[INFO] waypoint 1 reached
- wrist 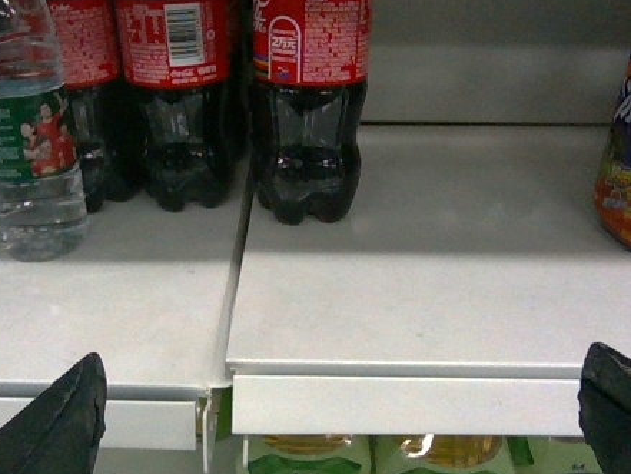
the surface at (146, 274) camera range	374mm
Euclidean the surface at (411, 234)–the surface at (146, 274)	186mm
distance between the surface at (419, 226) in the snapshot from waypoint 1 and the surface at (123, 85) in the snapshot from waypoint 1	238mm
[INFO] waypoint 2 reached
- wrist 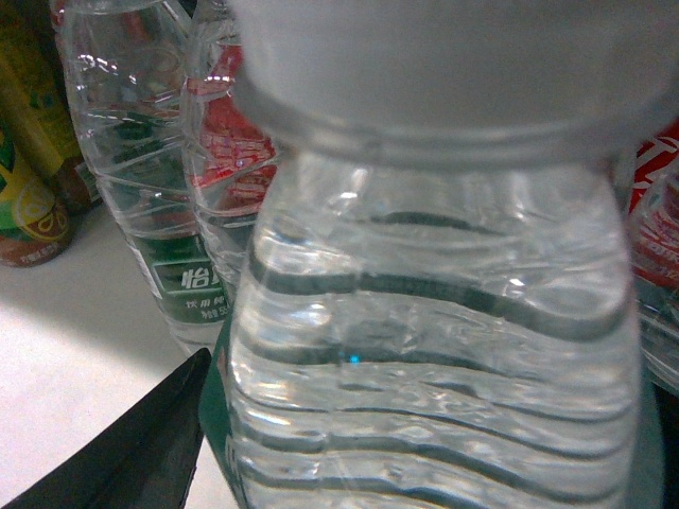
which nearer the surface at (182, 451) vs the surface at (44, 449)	the surface at (182, 451)
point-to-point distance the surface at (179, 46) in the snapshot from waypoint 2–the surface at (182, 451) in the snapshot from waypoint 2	128mm
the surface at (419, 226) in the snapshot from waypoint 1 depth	422mm
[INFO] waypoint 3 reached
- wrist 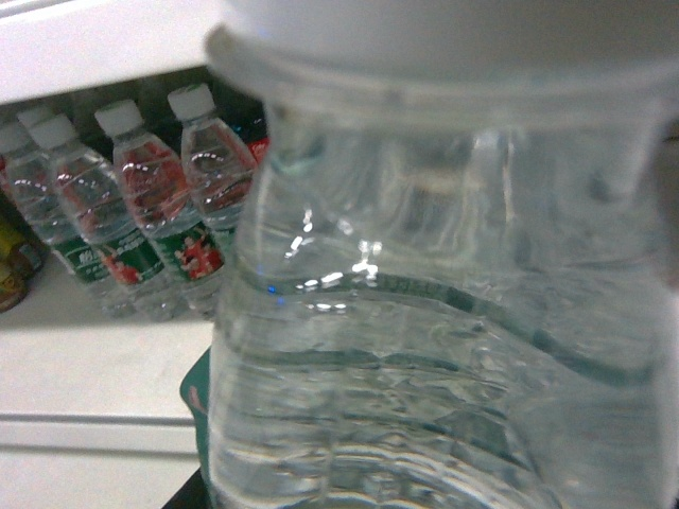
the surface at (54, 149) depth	364mm
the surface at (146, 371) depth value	420mm
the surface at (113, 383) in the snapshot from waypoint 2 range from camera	259mm
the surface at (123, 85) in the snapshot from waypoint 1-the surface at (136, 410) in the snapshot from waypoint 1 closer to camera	the surface at (136, 410) in the snapshot from waypoint 1
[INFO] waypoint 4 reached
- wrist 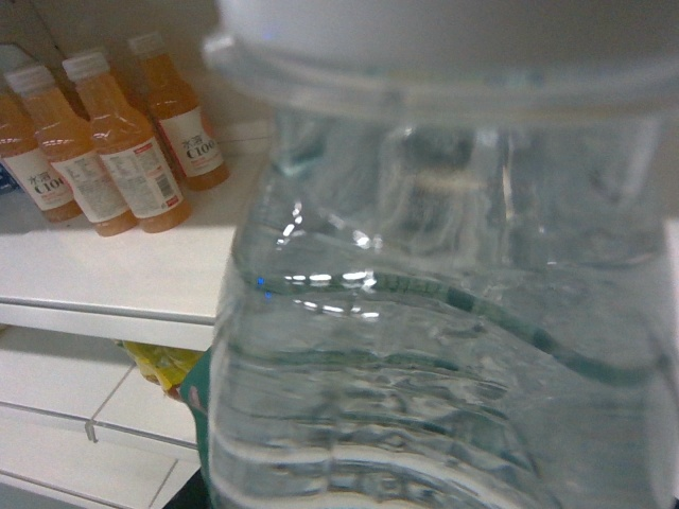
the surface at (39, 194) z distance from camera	584mm
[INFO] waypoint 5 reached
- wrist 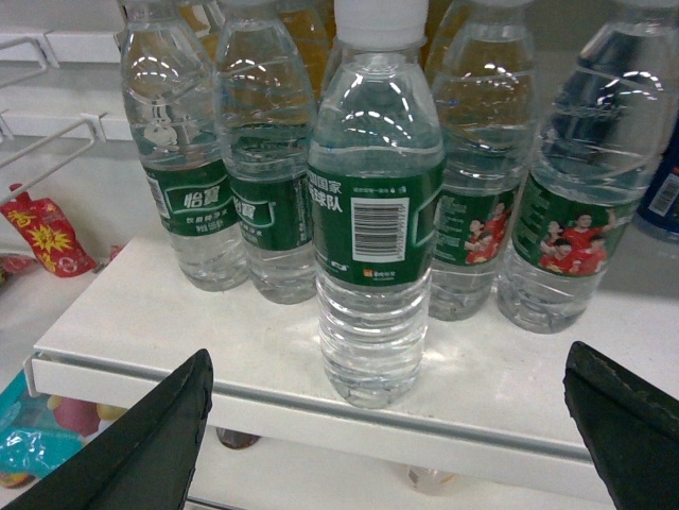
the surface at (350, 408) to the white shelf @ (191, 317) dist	148mm
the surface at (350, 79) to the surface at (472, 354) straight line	214mm
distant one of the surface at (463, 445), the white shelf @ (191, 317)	the white shelf @ (191, 317)
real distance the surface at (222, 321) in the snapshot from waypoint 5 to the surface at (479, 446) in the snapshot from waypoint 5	203mm
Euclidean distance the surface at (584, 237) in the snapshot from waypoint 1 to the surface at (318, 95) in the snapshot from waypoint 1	213mm
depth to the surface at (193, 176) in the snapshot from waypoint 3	350mm
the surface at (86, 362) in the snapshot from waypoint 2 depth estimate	271mm
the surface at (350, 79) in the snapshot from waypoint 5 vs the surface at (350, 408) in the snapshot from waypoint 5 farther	the surface at (350, 408) in the snapshot from waypoint 5
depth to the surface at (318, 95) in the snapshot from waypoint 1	375mm
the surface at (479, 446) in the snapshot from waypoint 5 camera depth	258mm
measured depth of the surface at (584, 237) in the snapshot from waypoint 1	413mm
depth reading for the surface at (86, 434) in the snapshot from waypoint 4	720mm
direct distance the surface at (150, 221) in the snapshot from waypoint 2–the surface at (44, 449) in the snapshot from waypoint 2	160mm
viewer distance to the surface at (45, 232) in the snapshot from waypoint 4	611mm
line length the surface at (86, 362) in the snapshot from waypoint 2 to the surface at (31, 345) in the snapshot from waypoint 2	46mm
